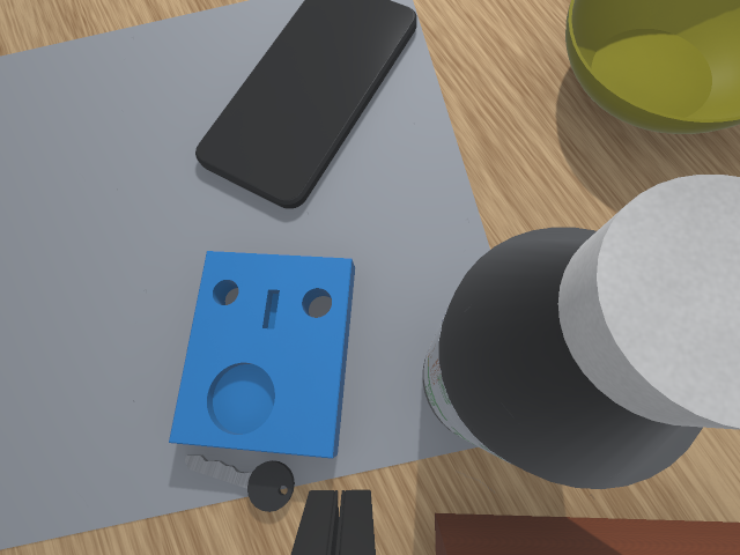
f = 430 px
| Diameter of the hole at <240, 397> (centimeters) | 3 cm |
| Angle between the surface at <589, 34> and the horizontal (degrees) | 43 degrees |
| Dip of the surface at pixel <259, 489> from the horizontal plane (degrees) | 0 degrees |
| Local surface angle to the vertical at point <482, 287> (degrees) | 26 degrees |
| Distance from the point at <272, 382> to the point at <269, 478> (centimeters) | 4 cm |
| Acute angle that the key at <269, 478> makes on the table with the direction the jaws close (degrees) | 7 degrees |
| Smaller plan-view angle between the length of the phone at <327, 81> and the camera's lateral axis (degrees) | 61 degrees |
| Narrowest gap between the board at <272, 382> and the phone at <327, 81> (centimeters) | 3 cm |
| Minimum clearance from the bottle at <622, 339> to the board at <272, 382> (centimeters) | 4 cm |
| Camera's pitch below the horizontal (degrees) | 73 degrees |
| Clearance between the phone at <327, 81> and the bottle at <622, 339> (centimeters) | 10 cm |
